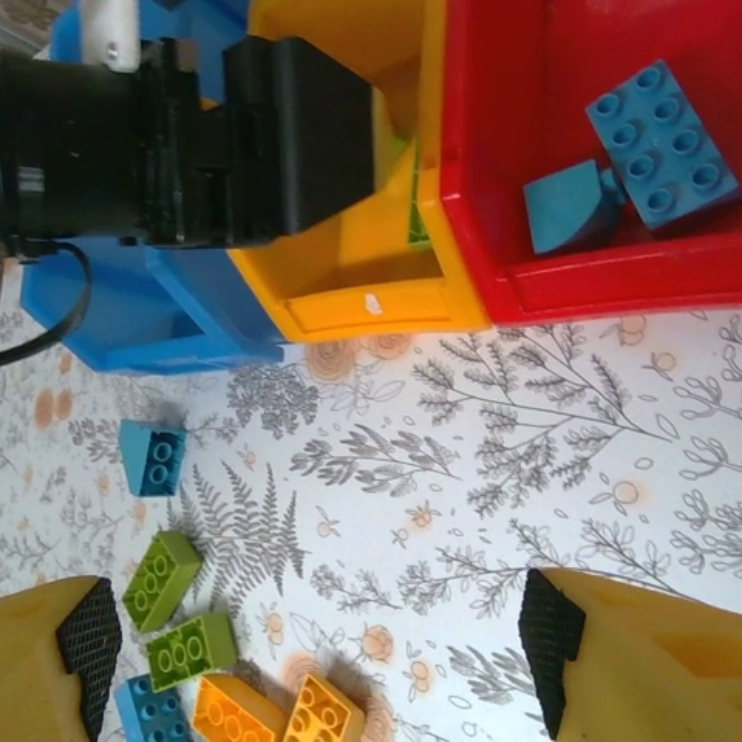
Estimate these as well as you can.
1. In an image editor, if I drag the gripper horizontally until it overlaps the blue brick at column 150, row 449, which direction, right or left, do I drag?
left
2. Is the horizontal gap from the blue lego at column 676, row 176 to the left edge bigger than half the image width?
yes
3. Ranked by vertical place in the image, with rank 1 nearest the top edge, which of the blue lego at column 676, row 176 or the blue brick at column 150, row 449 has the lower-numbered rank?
the blue lego
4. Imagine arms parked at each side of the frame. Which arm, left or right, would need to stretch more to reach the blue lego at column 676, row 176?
left
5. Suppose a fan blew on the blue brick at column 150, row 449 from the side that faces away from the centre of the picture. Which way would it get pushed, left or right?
right
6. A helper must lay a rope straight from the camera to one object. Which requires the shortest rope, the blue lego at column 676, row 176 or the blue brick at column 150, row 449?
the blue lego
